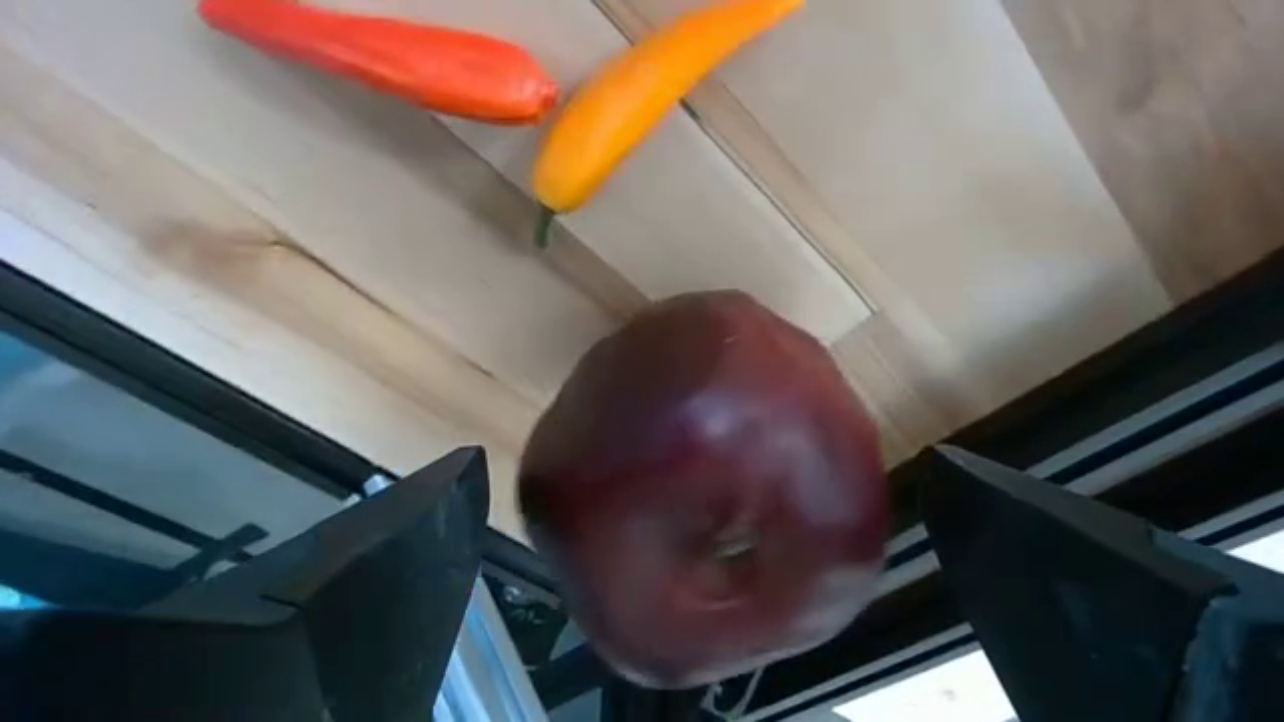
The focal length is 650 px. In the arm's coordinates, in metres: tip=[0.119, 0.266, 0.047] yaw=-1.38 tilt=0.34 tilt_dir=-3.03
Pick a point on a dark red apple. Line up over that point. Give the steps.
Dark red apple: at (703, 442)
Going straight down, the gripper lands at: (718, 473)
Gap right in the picture ≈ -0.003 m
Gap up in the picture ≈ 0.014 m
Picture right, in the arm's axes = (cos(yaw), sin(yaw)) = (cos(-1.38), sin(-1.38)) = (0.190, -0.982)
Picture up, in the arm's axes = (-sin(yaw), cos(yaw)) = (0.982, 0.190)
Move = gap right × picture right + gap up × picture up = -0.003 × (0.190, -0.982) + 0.014 × (0.982, 0.190) = (0.013, 0.006) m
Target = tip + move = (0.119, 0.266) + (0.013, 0.006) = (0.132, 0.272) m
Distance to move = √(0.013² + 0.006²) = 0.014 m
Already lined up (within 0.02 m)? 0.014 < 0.02, so yes
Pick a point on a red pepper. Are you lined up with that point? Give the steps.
Red pepper: at (384, 63)
Going straight down, the gripper lands at: (718, 473)
Gap right in the picture ≈ -0.058 m
Gap up in the picture ≈ 0.052 m
Picture right, in the arm's axes = (cos(yaw), sin(yaw)) = (cos(-1.38), sin(-1.38)) = (0.190, -0.982)
Picture up, in the arm's axes = (-sin(yaw), cos(yaw)) = (0.982, 0.190)
Move = gap right × picture right + gap up × picture up = -0.058 × (0.190, -0.982) + 0.052 × (0.982, 0.190) = (0.040, 0.067) m
Target = tip + move = (0.119, 0.266) + (0.040, 0.067) = (0.159, 0.333) m
Distance to move = √(0.040² + 0.067²) = 0.078 m
Lined up (within 0.02 m)? 0.078 ≥ 0.02, so no
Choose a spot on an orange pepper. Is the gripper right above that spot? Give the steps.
Orange pepper: at (643, 91)
Going straight down, the gripper lands at: (718, 473)
Gap right in the picture ≈ -0.014 m
Gap up in the picture ≈ 0.049 m
Picture right, in the arm's axes = (cos(yaw), sin(yaw)) = (cos(-1.38), sin(-1.38)) = (0.190, -0.982)
Picture up, in the arm's axes = (-sin(yaw), cos(yaw)) = (0.982, 0.190)
Move = gap right × picture right + gap up × picture up = -0.014 × (0.190, -0.982) + 0.049 × (0.982, 0.190) = (0.045, 0.023) m
Target = tip + move = (0.119, 0.266) + (0.045, 0.023) = (0.164, 0.289) m
Distance to move = √(0.045² + 0.023²) = 0.051 m
Lined up (within 0.02 m)? 0.051 ≥ 0.02, so no
